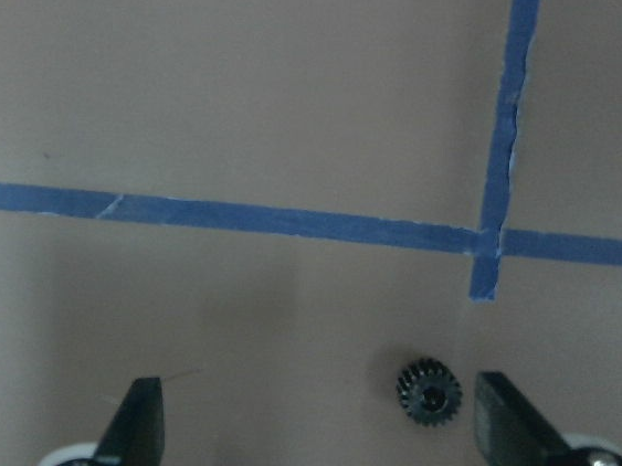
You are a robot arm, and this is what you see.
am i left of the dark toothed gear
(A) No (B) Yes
B
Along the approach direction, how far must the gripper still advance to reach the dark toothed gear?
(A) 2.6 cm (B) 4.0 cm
A
